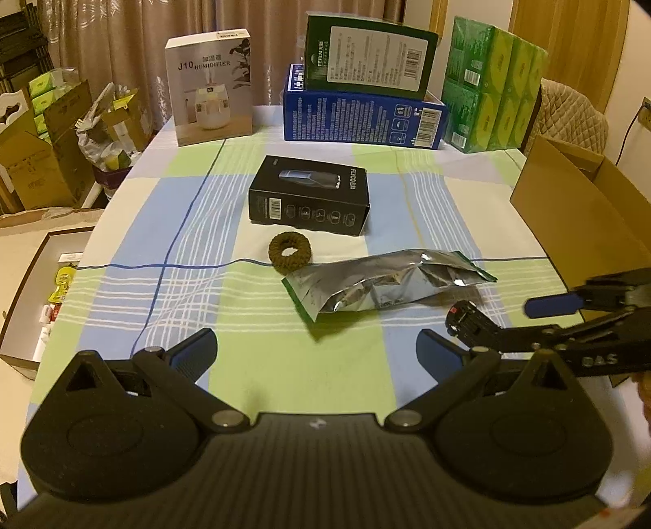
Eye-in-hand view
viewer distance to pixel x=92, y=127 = 0.721 m
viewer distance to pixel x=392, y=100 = 0.436 m
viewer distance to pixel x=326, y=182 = 0.328 m
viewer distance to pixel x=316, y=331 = 0.257 m
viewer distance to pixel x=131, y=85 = 1.136 m
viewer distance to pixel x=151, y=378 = 0.072 m
